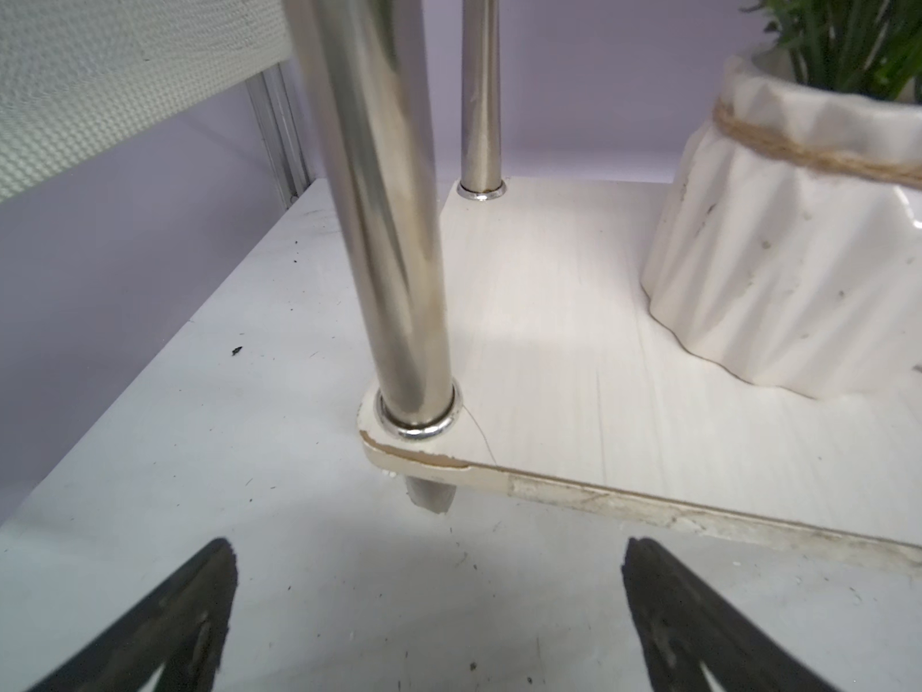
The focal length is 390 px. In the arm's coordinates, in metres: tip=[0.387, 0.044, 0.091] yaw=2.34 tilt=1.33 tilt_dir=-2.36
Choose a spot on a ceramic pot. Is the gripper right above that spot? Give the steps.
Ceramic pot: at (821, 282)
Going straight down, the gripper lands at: (452, 647)
Gap right in the picture: about 0.109 m
Gap up in the picture: about 0.053 m
Picture right, in the arm's axes = (cos(yaw), sin(yaw)) = (cos(2.34), sin(2.34)) = (-0.696, 0.718)
Picture up, in the arm's axes = (-sin(yaw), cos(yaw)) = (-0.718, -0.696)
Move = gap right * picture right + gap up * picture up = 0.109 * (-0.696, 0.718) + 0.053 * (-0.718, -0.696) = (-0.114, 0.041) m
New position = tip + move = (0.387, 0.044) + (-0.114, 0.041) = (0.273, 0.085) m
Length of the move = sqrt((-0.114)^2 + 0.041^2) = 0.121 m
Lined up (within 0.02 m)? 0.121 >= 0.02, so no
